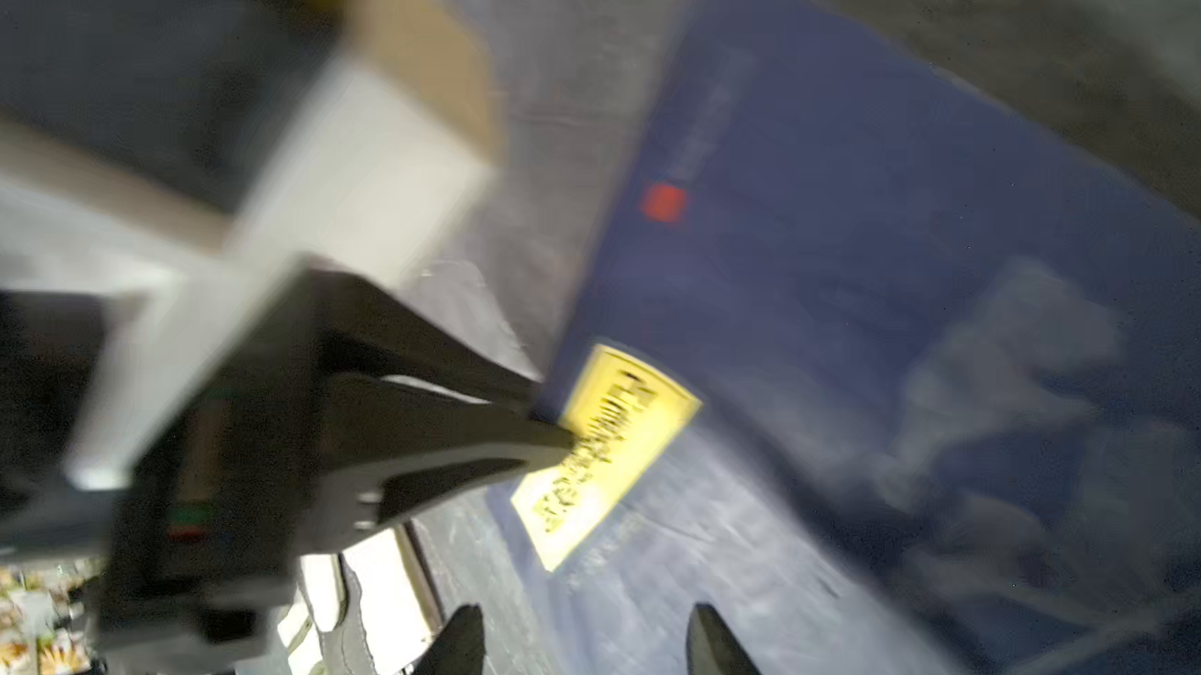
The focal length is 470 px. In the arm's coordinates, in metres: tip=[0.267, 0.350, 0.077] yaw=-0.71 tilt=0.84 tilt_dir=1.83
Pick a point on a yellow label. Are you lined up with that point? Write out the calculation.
Yellow label: at (628, 409)
Spot straight below the gripper: (707, 545)
Gap right in the picture ≈ -0.023 m
Gap up in the picture ≈ 0.037 m
Picture right, in the arm's axes = (cos(yaw), sin(yaw)) = (cos(-0.71), sin(-0.71)) = (0.758, -0.652)
Picture up, in the arm's axes = (-sin(yaw), cos(yaw)) = (0.652, 0.758)
Move = gap right * picture right + gap up * picture up = -0.023 * (0.758, -0.652) + 0.037 * (0.652, 0.758) = (0.007, 0.043) m
Target = tip + move = (0.267, 0.350) + (0.007, 0.043) = (0.274, 0.393) m
Distance to move = sqrt(0.007^2 + 0.043^2) = 0.044 m
Lined up (within 0.02 m)? 0.044 >= 0.02, so no
